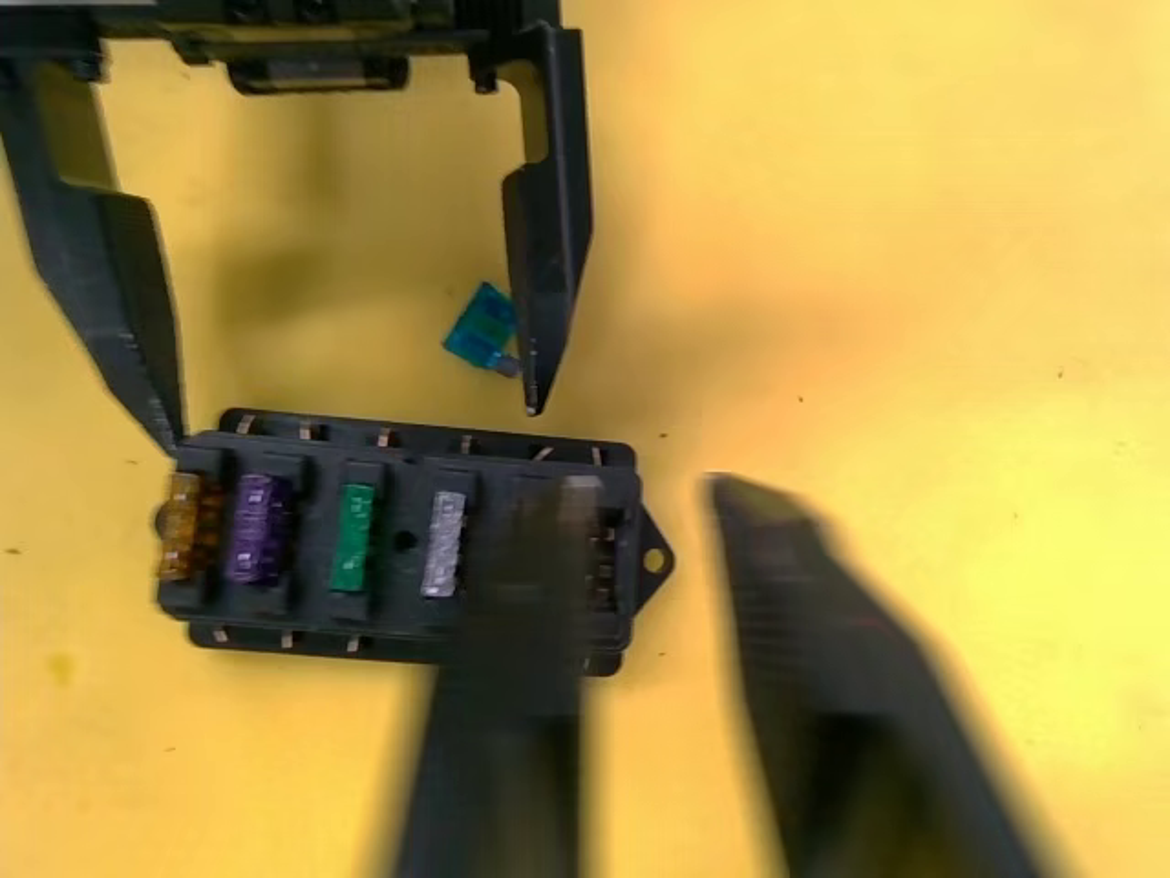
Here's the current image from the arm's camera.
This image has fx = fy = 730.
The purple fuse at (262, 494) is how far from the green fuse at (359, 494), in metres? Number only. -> 0.018
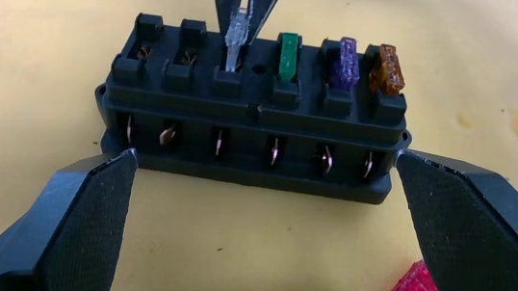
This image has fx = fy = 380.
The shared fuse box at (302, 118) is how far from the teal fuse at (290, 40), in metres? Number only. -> 0.025
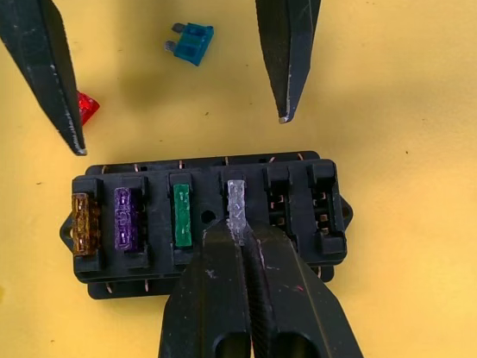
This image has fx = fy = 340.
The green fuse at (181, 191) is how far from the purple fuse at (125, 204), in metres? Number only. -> 0.018
